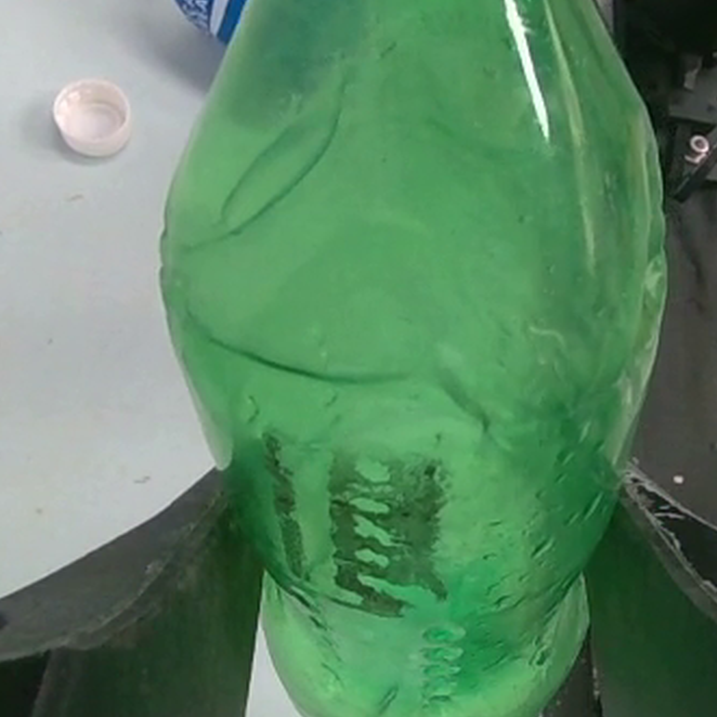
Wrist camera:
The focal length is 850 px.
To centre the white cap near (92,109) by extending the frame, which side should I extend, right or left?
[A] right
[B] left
B

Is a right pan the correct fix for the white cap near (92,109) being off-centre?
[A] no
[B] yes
A

